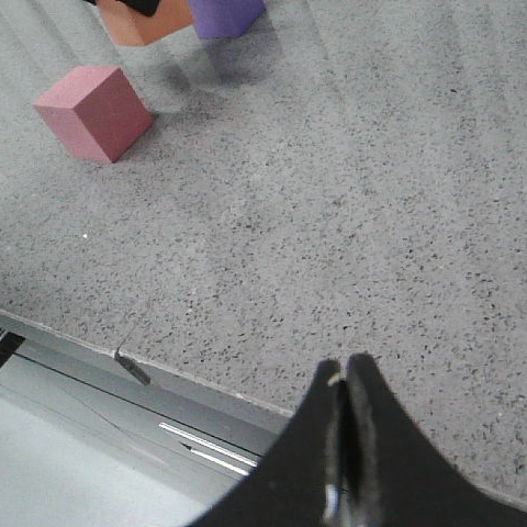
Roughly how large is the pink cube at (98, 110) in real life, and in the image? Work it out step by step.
Physical span ≈ 7.8 cm
Edge pixels: (62, 140), (130, 85)
Apparent span = √((130 - 62)² + (140 - 85)²) = 87 px
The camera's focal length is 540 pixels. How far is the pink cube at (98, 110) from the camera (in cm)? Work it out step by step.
Depth = focal length · physical span / apparent span = 540 · 7.8 / 87 = 48.4 cm
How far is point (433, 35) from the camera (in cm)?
47.5
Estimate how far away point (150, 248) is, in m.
0.39
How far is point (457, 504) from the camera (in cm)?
6.4
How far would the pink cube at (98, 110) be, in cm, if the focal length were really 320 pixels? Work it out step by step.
Depth = focal length · physical span / apparent span = 320 · 7.8 / 87 = 28.7 cm
